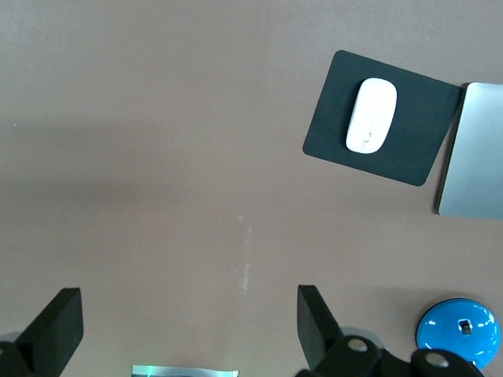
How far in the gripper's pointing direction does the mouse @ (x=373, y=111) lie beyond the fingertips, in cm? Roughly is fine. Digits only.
37

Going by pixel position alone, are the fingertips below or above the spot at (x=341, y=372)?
above

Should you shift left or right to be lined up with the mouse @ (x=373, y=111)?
right

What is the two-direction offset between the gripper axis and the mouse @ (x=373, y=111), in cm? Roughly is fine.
right 24, then up 9

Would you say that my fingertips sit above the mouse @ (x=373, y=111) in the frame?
no

